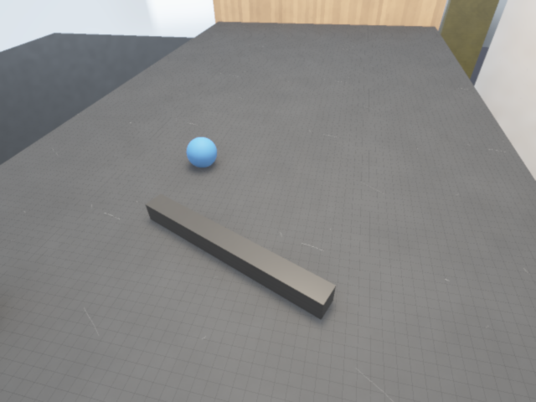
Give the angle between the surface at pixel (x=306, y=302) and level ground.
90 degrees.
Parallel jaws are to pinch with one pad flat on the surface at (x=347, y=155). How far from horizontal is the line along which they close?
90 degrees.
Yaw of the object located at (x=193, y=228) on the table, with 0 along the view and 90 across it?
53 degrees.
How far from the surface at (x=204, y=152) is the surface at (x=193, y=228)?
13 centimeters.
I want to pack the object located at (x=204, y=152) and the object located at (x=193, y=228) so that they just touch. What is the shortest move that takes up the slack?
7 centimeters.
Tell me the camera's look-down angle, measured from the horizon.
40 degrees.
